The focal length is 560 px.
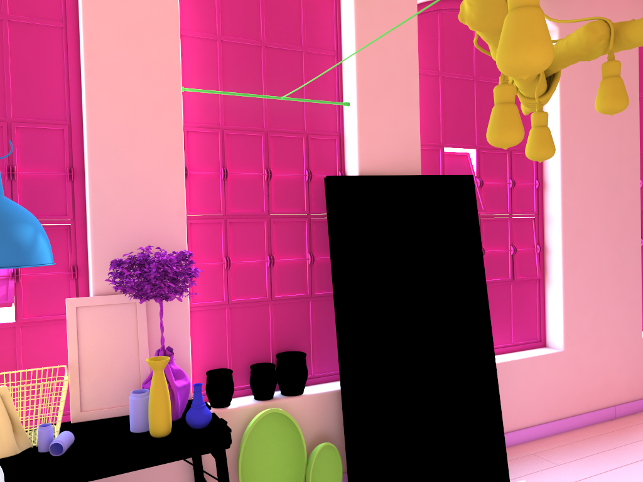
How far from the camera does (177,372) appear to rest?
10.0ft

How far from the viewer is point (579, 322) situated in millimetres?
4982

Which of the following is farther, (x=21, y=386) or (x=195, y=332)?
(x=195, y=332)

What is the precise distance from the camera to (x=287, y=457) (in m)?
3.61

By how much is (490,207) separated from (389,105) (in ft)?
4.54

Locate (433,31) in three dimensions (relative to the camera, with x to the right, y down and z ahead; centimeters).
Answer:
(91, -175, 450)

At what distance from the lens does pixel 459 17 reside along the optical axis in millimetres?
1473

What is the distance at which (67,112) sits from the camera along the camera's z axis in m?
3.29

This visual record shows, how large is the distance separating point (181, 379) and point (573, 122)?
13.1ft

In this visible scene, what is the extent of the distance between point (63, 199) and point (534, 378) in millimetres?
3903

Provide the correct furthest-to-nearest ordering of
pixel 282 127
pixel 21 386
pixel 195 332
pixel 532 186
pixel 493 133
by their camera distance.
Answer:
1. pixel 532 186
2. pixel 282 127
3. pixel 195 332
4. pixel 21 386
5. pixel 493 133

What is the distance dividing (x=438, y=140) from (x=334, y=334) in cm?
179

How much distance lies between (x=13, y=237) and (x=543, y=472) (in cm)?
381

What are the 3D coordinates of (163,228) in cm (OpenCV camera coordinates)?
(-95, -12, 334)

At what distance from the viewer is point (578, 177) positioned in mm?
4956

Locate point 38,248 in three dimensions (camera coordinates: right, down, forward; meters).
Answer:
(-1.19, 0.01, 2.35)

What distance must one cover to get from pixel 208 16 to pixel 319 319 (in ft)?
7.27

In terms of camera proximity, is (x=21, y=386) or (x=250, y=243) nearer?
(x=21, y=386)

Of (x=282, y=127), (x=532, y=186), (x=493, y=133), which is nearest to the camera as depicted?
(x=493, y=133)

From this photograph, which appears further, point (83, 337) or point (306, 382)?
point (306, 382)

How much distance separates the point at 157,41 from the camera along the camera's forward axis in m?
3.31

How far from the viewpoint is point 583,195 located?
4.99 metres

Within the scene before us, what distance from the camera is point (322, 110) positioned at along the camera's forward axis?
160 inches
